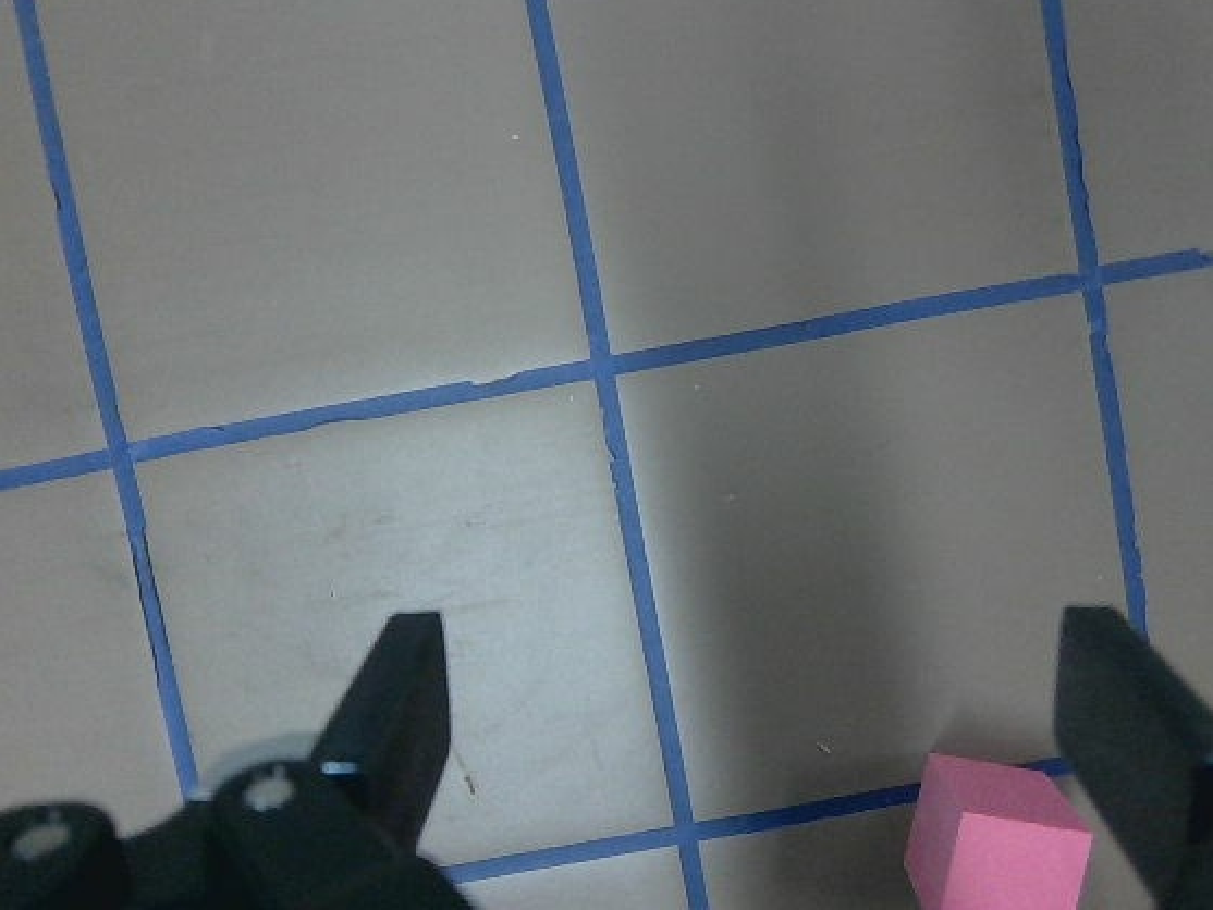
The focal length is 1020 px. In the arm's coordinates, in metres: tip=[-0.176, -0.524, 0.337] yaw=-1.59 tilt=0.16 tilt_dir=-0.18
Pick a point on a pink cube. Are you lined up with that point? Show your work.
Pink cube: at (1000, 843)
Where the gripper would land: (700, 431)
Offset right in the picture ≈ 0.129 m
Offset up in the picture ≈ -0.180 m
Picture right, in the arm's axes = (cos(yaw), sin(yaw)) = (cos(-1.59), sin(-1.59)) = (-0.019, -1.000)
Picture up, in the arm's axes = (-sin(yaw), cos(yaw)) = (1.000, -0.019)
Move = offset right × picture right + offset up × picture up = 0.129 × (-0.019, -1.000) + (-0.180) × (1.000, -0.019) = (-0.182, -0.126) m
Target = tip + move = (-0.176, -0.524) + (-0.182, -0.126) = (-0.358, -0.650) m
Length of the move = √((-0.182)² + (-0.126)²) = 0.221 m
Lined up (within 0.02 m)? 0.221 ≥ 0.02, so no
